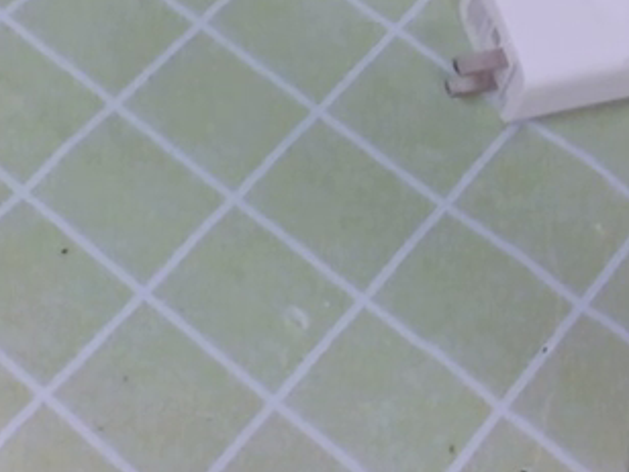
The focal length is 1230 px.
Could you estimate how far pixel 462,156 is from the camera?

roughly 15.1 in

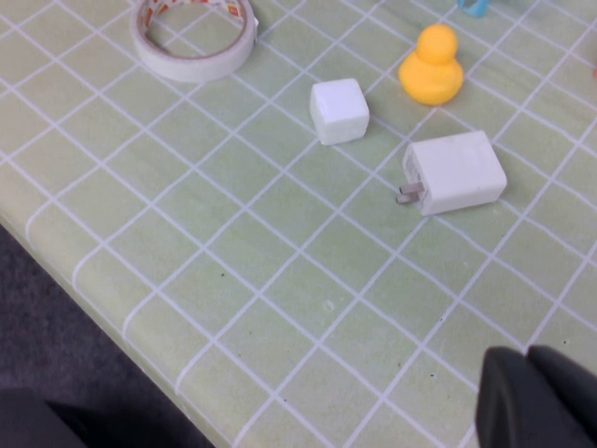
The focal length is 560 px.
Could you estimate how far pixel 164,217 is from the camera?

roughly 14.9 in

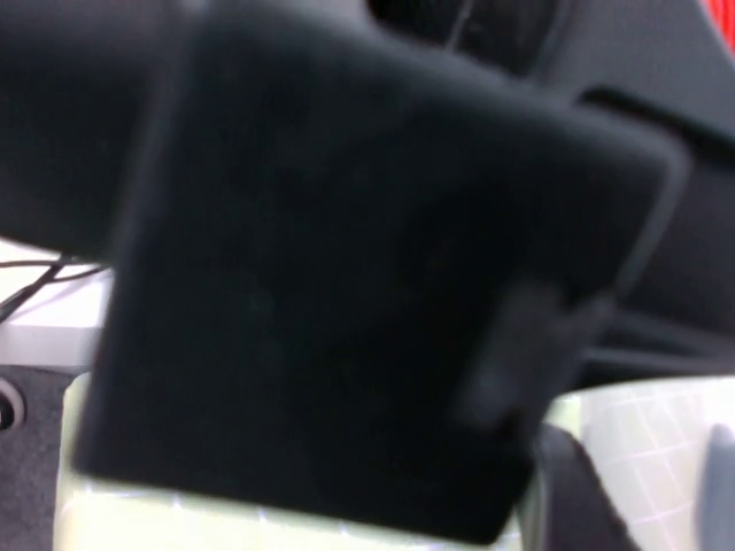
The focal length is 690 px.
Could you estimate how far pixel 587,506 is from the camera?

roughly 3.4 in

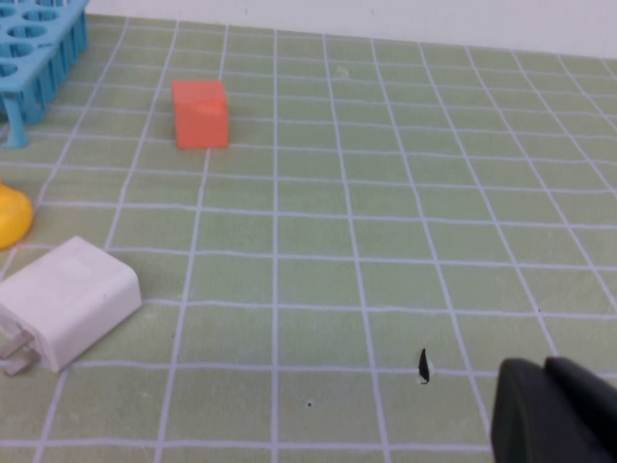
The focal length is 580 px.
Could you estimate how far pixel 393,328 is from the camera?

roughly 12.3 in

